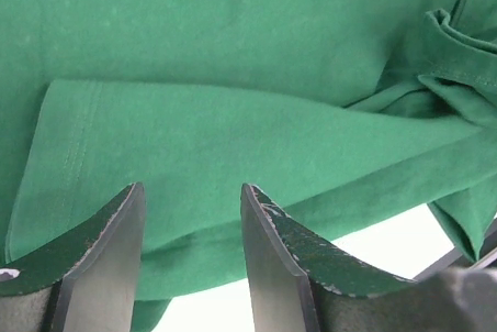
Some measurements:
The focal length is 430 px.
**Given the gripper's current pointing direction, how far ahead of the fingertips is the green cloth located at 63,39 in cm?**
9.3

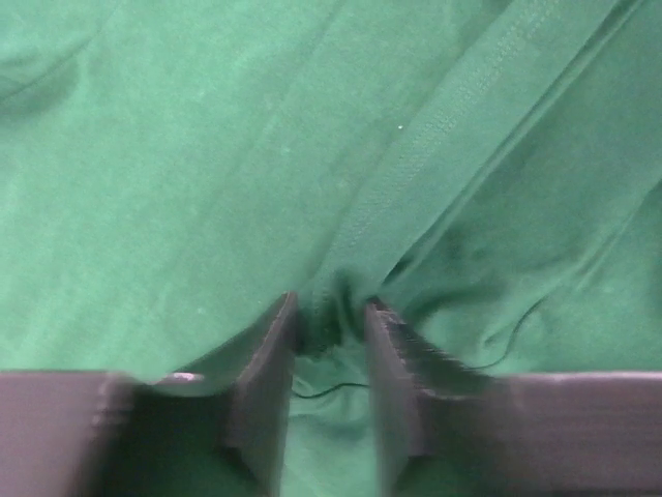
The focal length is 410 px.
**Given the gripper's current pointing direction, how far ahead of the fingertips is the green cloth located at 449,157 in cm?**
4.4

